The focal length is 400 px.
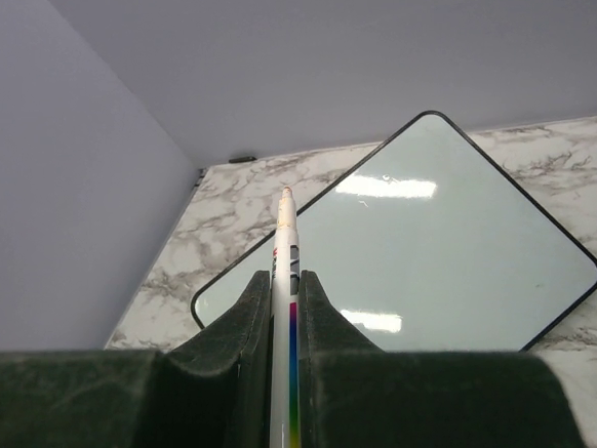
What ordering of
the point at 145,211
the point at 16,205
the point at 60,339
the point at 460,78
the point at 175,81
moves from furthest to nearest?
the point at 145,211 → the point at 175,81 → the point at 60,339 → the point at 16,205 → the point at 460,78

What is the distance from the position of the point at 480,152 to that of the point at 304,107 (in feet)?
1.27

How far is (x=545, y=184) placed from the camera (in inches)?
23.60

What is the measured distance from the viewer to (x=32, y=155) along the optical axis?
0.74m

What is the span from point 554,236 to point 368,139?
430mm

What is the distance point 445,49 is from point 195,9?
43.6 centimetres

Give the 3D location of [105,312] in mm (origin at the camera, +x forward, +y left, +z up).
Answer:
(855, 411, -188)

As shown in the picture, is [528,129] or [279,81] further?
[279,81]

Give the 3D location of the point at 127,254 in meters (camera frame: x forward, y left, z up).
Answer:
(0.907, 0.383, -0.069)

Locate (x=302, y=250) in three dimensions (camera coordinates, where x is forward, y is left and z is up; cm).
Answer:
(51.6, -0.5, -3.4)

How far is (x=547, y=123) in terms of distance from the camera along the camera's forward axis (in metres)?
0.67

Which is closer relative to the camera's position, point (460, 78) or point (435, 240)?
point (435, 240)

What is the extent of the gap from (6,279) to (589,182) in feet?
3.12

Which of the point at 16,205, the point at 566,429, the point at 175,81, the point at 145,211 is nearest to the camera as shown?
the point at 566,429

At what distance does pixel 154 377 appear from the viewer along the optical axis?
0.113 feet

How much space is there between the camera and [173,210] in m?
1.03

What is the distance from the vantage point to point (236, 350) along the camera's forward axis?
0.264 ft

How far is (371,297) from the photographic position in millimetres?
487

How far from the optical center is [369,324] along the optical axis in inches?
18.71

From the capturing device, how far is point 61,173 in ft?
2.59

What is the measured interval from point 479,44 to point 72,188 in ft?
2.57

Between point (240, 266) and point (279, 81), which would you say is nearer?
point (240, 266)

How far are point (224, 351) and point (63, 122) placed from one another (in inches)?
34.49
